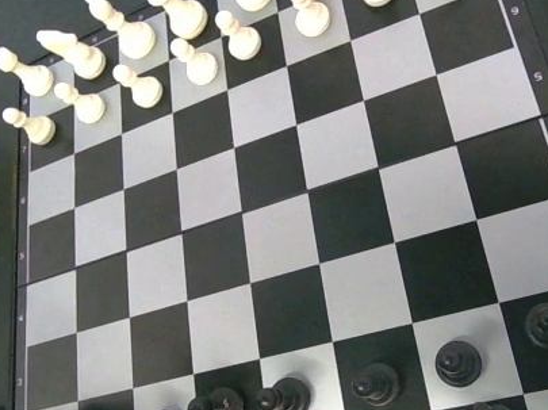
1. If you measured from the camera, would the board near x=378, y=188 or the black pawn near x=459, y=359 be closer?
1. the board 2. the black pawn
2.
